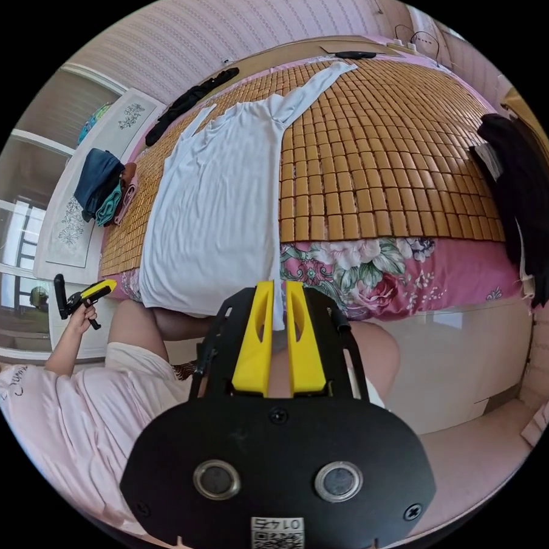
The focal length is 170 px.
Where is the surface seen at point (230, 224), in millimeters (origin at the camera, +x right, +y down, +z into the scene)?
(-78, -89, 292)

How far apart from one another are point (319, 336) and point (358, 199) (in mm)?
222

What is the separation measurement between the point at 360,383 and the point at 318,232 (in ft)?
0.685

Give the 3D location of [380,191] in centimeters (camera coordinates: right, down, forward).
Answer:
(15.2, -12.2, 20.3)

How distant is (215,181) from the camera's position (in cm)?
33.2

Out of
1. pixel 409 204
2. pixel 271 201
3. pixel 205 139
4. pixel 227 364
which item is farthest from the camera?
pixel 205 139

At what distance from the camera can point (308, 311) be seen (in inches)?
3.46

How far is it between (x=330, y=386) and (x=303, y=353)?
0.71 inches

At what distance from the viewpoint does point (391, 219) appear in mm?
195

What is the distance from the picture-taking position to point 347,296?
219mm

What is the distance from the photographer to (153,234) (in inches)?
15.37

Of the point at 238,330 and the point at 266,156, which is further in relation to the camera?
the point at 266,156

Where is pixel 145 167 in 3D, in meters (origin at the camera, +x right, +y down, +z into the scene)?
(-0.647, -0.540, 0.618)

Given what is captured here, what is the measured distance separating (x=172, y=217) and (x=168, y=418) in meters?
0.441

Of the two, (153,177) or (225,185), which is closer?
(225,185)

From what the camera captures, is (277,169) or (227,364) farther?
(277,169)

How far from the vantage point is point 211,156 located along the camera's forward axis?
364mm

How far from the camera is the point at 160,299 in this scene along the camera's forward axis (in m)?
0.366

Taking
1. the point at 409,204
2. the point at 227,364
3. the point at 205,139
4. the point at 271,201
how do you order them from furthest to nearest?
the point at 205,139 > the point at 271,201 > the point at 409,204 > the point at 227,364

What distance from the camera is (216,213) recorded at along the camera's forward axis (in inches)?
12.25

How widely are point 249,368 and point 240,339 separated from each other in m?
0.015

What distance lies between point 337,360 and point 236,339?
0.151 feet

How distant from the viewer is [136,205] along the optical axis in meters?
0.534
